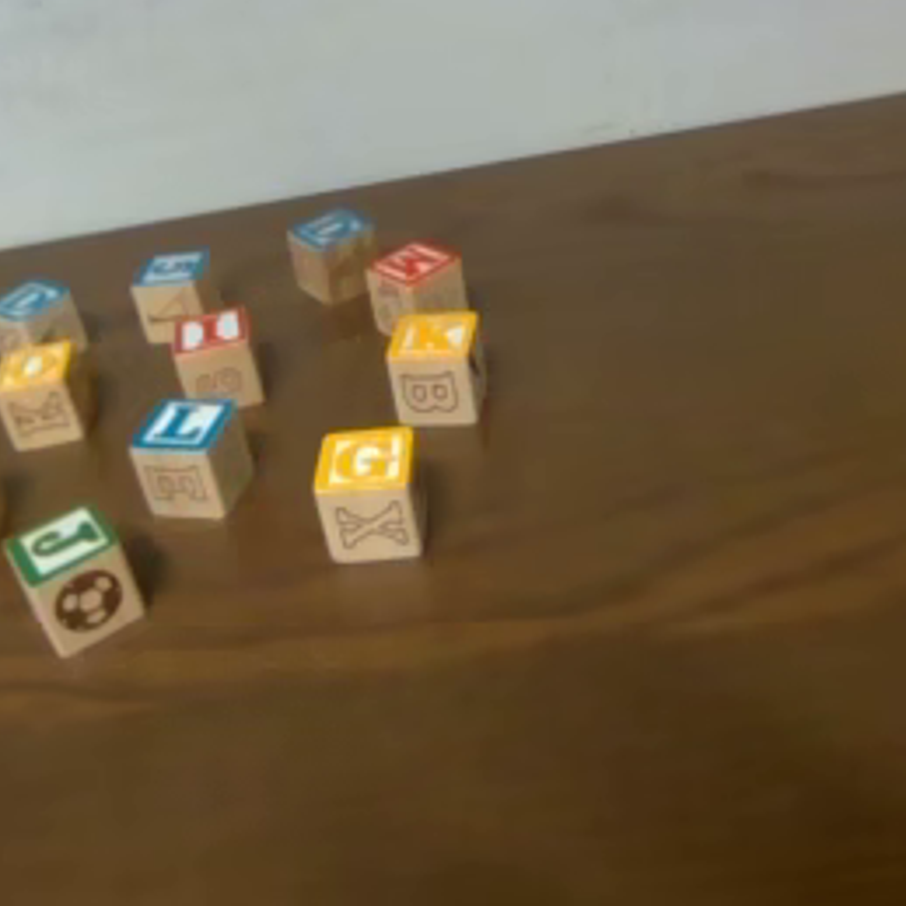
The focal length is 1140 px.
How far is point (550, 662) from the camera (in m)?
0.312
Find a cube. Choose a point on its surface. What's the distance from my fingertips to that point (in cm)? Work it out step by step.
Where the fingertips would meet: pixel (364, 768), depth ≈ 9.5 cm
Cube: pixel (71, 564), depth ≈ 34.1 cm
Forward = object depth - fingertip depth = 34.1 - 9.5 = 24.6 cm
Right of the fingertips ≈ -8.8 cm
Down from the fingertips ≈ 2.9 cm
Total distance = √(forward² + right² + down²) = √(24.6² + (-8.8)² + 2.9²) = 26.3 cm
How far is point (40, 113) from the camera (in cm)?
60.1
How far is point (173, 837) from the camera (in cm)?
28.6
